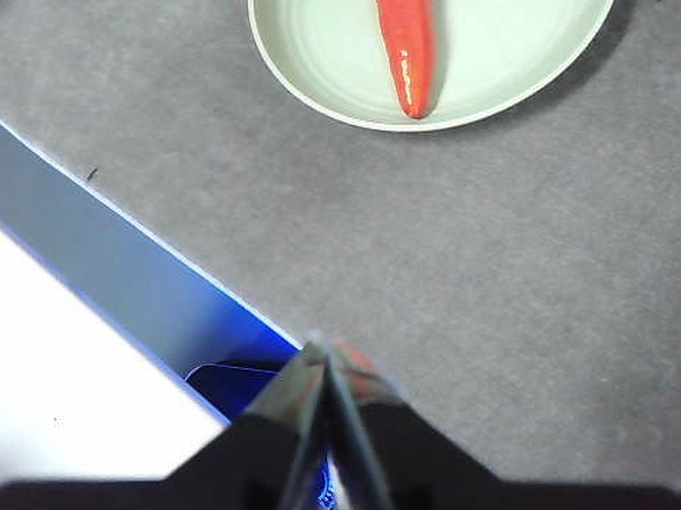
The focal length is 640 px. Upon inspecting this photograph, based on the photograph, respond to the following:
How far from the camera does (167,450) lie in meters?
0.32

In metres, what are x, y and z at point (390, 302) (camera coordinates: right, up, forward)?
(0.025, -0.024, 0.321)

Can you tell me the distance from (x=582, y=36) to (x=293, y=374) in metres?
0.27

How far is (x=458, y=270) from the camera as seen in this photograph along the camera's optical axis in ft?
1.04

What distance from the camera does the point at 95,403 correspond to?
33.6 centimetres

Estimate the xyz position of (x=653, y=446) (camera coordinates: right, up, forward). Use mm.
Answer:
(130, -80, 277)

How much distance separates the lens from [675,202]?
30.2 cm

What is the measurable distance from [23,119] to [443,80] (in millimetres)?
263

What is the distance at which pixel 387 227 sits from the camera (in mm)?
333

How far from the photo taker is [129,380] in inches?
13.25

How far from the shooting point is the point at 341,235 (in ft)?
1.10

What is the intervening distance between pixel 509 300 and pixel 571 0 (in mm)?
161

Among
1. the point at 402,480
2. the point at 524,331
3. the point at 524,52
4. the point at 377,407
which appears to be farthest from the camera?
the point at 524,52

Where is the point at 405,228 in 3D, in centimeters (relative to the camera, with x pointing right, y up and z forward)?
(3.3, 1.4, 33.0)

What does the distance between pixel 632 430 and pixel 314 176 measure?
19.4 cm

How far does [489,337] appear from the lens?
12.02 inches

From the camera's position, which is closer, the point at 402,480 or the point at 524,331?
the point at 402,480

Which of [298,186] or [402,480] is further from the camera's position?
[298,186]

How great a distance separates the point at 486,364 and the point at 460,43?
0.17m

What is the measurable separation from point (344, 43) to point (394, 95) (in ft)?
0.16

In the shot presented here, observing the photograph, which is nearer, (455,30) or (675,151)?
(675,151)

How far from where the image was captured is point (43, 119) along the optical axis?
40.2 centimetres

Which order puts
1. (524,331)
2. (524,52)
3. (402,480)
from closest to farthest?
(402,480)
(524,331)
(524,52)
